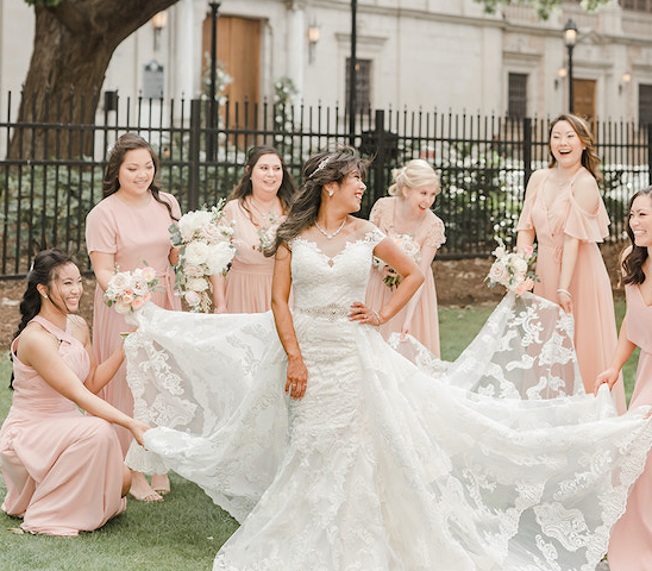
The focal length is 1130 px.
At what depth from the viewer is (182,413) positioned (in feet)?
19.6

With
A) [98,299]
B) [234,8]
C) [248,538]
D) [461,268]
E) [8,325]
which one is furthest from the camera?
[234,8]

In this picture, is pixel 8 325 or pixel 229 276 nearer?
pixel 229 276

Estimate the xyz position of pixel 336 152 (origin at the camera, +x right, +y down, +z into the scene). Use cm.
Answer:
(5, -61, 522)

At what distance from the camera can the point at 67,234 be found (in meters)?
12.4

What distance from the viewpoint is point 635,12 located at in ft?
148

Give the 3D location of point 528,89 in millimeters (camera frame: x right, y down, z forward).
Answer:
(7117, -6867, 39518)

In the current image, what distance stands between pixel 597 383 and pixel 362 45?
2911cm

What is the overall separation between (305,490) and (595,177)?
10.5ft

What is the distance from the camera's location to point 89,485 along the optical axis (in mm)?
5798

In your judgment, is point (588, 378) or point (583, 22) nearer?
point (588, 378)

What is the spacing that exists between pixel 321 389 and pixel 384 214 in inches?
99.6

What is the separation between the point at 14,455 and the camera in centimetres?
591

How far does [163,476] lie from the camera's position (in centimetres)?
666

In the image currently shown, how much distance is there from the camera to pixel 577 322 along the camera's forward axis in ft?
23.7

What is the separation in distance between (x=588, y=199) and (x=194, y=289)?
2.55 meters

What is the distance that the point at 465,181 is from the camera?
16.9 meters

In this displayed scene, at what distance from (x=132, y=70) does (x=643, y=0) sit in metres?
26.5

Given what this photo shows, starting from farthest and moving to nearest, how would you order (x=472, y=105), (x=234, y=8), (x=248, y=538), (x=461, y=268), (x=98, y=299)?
(x=472, y=105) > (x=234, y=8) > (x=461, y=268) > (x=98, y=299) > (x=248, y=538)

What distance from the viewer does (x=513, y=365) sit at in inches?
262

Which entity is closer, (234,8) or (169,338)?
(169,338)

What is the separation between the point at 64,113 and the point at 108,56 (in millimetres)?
1004

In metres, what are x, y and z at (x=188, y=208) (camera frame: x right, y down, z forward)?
(-1.63, -0.91, 13.41)
